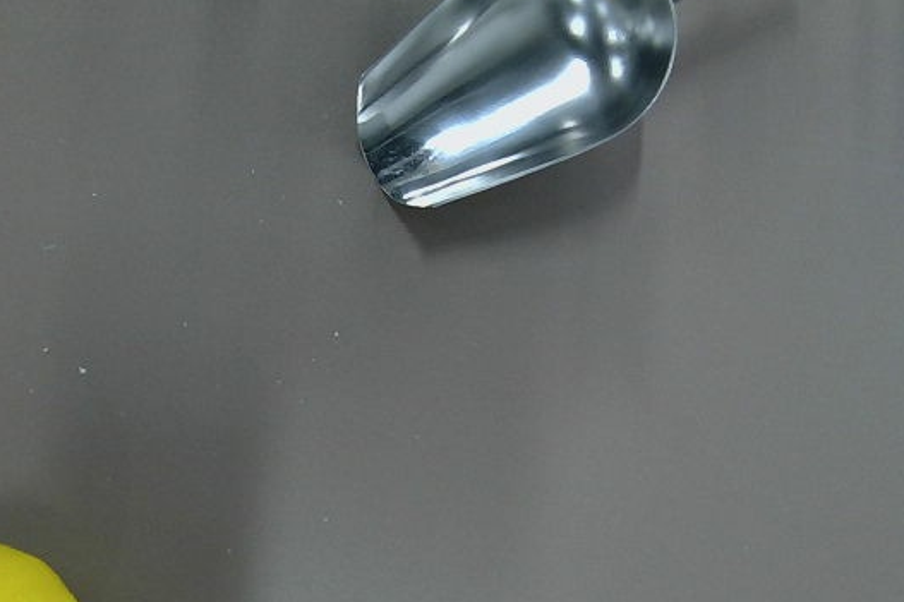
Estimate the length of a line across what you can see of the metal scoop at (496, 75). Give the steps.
True span ~ 14.8 cm
Endpoints: (357, 128), (674, 9)
Span in the image = sqrt((674 - 357)**2 + (128 - 9)**2) = 339 px
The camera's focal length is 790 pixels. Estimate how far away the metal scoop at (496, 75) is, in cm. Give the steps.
Distance from the camera = focal length * true span / span in the image = 790 * 14.8 / 339 = 34.5 cm
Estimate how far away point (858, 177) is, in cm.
39.0
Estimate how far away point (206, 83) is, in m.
0.38
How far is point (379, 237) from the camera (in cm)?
37.8
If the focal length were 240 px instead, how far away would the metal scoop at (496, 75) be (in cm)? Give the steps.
Distance from the camera = focal length * true span / span in the image = 240 * 14.8 / 339 = 10.5 cm
